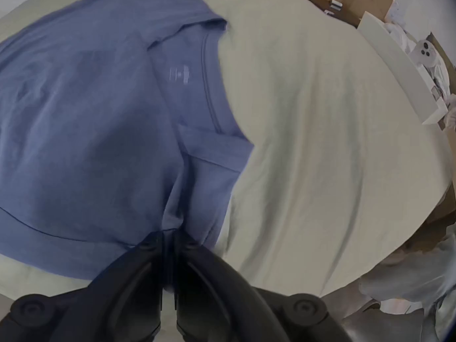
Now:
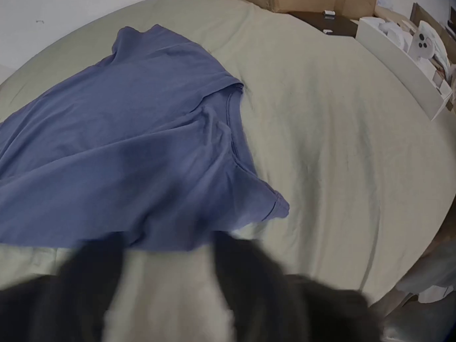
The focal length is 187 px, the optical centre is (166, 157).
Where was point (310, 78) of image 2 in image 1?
[300, 37]
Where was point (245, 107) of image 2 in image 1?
[224, 41]
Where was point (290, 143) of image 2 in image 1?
[267, 78]
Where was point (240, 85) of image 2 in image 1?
[223, 23]
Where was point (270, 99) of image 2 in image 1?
[253, 41]
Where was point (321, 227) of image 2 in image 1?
[295, 167]
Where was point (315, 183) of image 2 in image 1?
[291, 120]
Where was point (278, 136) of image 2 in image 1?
[255, 70]
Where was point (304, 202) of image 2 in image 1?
[277, 136]
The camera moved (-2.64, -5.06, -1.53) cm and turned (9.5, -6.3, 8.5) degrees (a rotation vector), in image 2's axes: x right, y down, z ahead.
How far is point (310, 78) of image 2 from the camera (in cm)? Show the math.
Match in image 1: (300, 37)
Lens distortion: too large to triangulate
Depth by eye ≈ 20.6 cm
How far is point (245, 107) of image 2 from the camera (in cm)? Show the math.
Match in image 1: (224, 41)
Lens distortion: too large to triangulate
Depth by eye ≈ 20.9 cm
